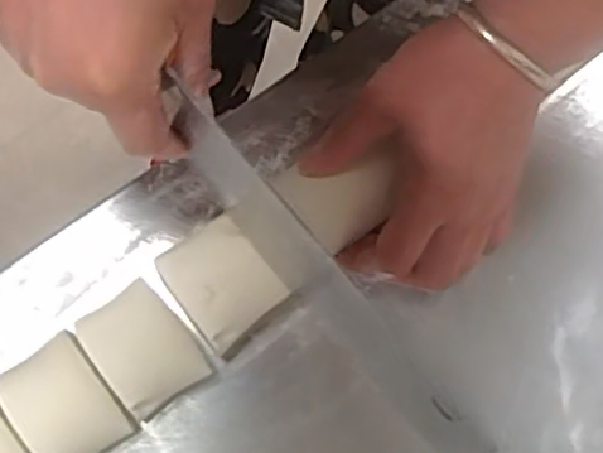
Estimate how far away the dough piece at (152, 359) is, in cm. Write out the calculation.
Edge pixels: (110, 301), (177, 397)
Real size ≈ 5.5 cm
Size in the image = √((177 − 110)² + (397 − 301)²) = 117 px
Focal length ≈ 800 px
Depth = focal length × real size ÷ size in the image = 800 × 5.5 ÷ 117 = 37.6 cm
